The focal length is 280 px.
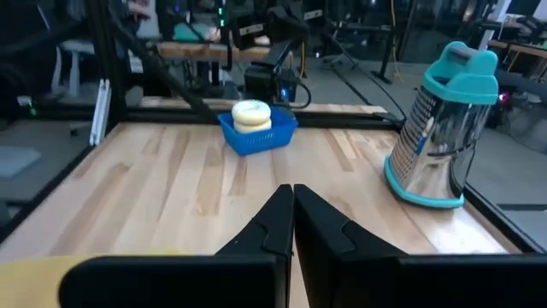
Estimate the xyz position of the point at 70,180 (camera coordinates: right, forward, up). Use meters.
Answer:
(-0.351, 0.482, -0.051)

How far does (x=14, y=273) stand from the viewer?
0.263 m

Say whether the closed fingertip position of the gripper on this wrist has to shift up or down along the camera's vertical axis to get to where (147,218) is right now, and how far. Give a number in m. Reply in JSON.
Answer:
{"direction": "down", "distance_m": 0.082}

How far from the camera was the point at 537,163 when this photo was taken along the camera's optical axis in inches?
98.53

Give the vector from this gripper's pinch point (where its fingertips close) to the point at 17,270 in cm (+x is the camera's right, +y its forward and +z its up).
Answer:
(-25.3, 15.4, -9.5)

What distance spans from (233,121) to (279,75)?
0.548 feet

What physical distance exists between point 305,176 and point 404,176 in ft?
0.578

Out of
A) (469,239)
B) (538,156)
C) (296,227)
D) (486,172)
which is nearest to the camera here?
(296,227)

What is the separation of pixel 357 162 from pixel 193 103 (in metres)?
0.413

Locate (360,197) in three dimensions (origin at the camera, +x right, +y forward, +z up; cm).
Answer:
(15.9, 49.7, -8.1)

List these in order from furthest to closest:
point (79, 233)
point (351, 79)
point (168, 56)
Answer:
point (351, 79)
point (168, 56)
point (79, 233)

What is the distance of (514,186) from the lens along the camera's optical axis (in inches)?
84.72

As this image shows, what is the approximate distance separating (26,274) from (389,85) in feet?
14.655

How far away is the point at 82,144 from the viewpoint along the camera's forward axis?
603 mm

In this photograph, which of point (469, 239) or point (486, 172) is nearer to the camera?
point (469, 239)

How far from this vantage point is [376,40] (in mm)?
4314

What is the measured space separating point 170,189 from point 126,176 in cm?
9.5

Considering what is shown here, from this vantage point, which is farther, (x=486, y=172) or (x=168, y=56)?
(x=486, y=172)

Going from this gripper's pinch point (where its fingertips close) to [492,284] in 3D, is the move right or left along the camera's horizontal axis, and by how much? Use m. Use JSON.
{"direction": "right", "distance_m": 0.017}

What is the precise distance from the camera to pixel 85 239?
375 millimetres

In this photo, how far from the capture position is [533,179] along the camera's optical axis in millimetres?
2268

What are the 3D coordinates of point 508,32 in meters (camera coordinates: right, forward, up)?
(2.776, 3.216, 1.394)

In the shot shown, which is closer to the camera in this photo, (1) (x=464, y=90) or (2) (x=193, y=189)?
(1) (x=464, y=90)

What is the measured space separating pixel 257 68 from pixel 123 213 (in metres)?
0.425

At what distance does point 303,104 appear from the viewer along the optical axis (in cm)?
84.8

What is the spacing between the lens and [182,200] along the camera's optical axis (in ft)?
1.500

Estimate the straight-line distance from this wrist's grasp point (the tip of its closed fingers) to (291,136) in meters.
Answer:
0.525
